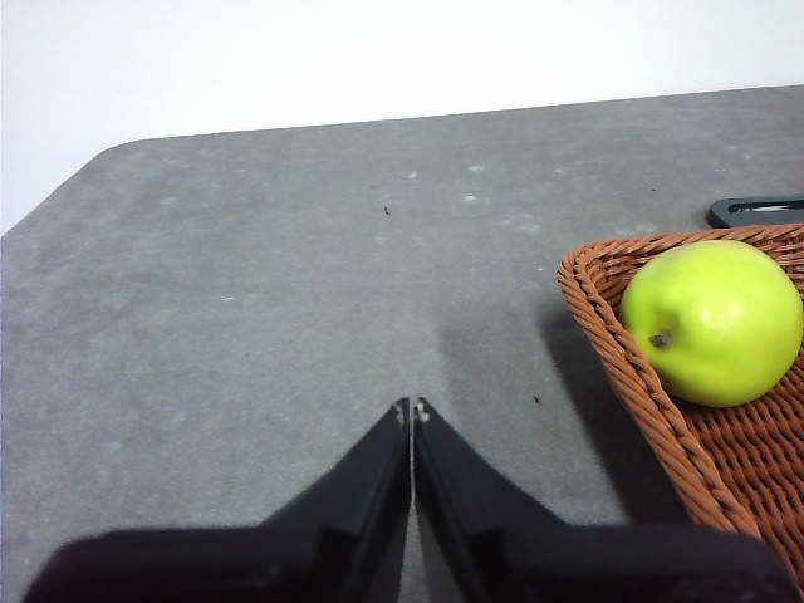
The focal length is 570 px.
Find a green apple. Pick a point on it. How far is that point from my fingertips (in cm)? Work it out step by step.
Where the fingertips would meet: pixel (411, 417), depth ≈ 13.3 cm
Green apple: pixel (712, 320), depth ≈ 22.9 cm
Ahead = object depth - fingertip depth = 22.9 - 13.3 = 9.6 cm
Right of the fingertips ≈ 12.0 cm
Down from the fingertips ≈ -1.9 cm
Straight-line distance = sqrt(ahead^2 + right^2 + down^2) = sqrt(9.6^2 + 12.0^2 + (-1.9)^2) = 15.5 cm
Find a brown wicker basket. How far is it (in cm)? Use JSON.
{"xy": [628, 364], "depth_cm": 21.9}
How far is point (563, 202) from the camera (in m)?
0.497
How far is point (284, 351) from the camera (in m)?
0.345
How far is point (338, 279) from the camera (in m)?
0.411
